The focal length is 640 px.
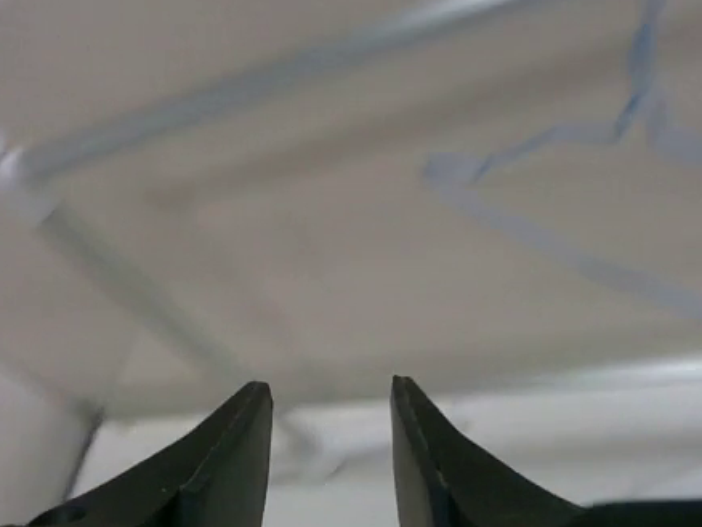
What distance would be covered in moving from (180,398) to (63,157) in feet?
1.671

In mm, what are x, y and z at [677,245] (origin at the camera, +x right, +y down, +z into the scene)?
(261, -14, 506)

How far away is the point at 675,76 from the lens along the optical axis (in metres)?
0.397

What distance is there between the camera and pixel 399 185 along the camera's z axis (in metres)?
0.501

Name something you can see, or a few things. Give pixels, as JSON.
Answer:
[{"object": "hanger", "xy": [589, 266]}, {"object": "top bar", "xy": [318, 58]}]

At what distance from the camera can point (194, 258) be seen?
608mm

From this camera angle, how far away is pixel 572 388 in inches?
26.28

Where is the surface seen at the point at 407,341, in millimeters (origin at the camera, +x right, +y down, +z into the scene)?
(60, 83, 664)

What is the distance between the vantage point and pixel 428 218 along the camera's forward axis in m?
0.524

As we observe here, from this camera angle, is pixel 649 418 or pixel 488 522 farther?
pixel 649 418

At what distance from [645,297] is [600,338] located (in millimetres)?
76

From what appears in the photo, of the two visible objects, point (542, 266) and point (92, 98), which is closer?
point (92, 98)

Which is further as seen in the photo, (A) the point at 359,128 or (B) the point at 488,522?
(A) the point at 359,128

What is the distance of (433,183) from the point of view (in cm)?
49.3

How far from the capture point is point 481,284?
577 millimetres

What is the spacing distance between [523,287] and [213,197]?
284mm

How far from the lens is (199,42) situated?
43.4 cm
